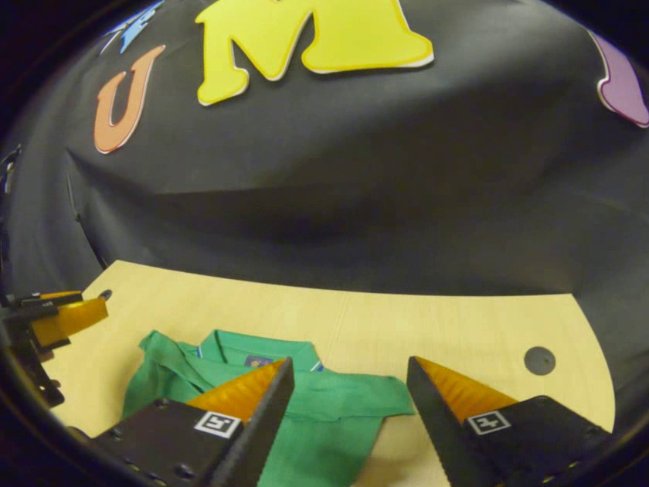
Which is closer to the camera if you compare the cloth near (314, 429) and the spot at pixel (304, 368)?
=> the cloth near (314, 429)
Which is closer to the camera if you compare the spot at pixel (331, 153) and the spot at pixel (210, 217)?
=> the spot at pixel (331, 153)
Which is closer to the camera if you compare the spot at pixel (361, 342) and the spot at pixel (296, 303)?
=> the spot at pixel (361, 342)
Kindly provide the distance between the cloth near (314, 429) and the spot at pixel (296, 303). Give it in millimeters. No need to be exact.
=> 212mm
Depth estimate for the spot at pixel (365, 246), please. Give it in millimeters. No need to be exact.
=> 354mm
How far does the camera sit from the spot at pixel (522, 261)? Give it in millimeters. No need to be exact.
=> 276mm
